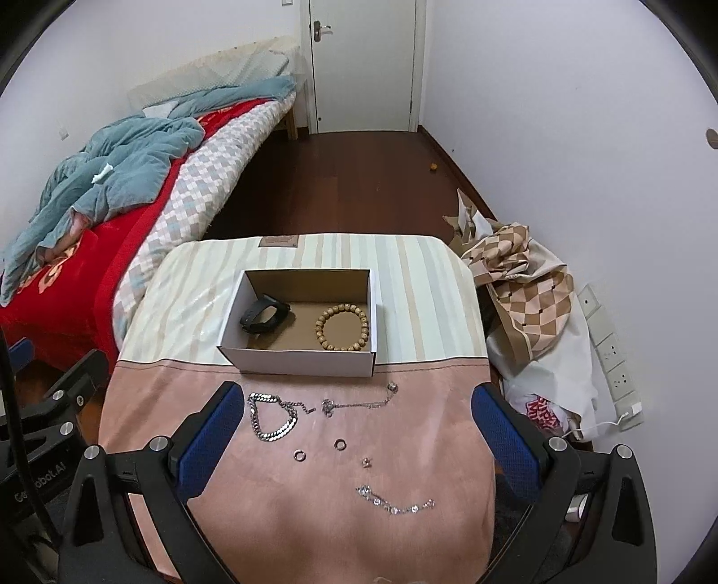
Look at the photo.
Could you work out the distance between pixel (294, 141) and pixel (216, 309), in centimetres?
208.2
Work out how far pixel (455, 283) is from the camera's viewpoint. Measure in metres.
0.429
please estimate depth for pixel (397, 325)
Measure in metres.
0.392
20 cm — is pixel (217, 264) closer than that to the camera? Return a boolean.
false
